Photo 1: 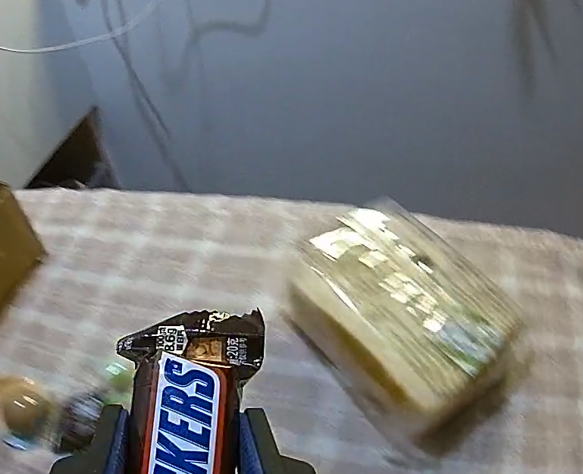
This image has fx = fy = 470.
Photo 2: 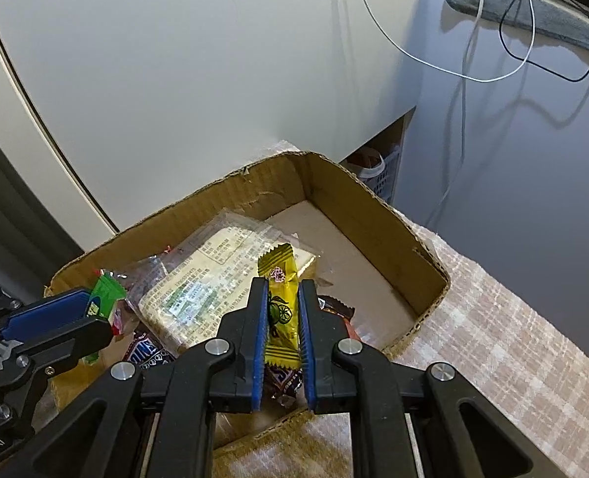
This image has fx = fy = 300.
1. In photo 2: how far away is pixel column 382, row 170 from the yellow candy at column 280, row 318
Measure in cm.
61.3 centimeters.
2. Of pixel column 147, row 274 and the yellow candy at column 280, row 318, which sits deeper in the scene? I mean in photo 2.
Pixel column 147, row 274.
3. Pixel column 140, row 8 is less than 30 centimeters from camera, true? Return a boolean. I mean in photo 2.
True
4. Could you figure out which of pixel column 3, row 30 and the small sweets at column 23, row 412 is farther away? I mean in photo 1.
Pixel column 3, row 30.
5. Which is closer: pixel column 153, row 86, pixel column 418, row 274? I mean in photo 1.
Pixel column 418, row 274.
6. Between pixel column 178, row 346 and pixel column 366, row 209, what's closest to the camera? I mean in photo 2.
Pixel column 178, row 346.
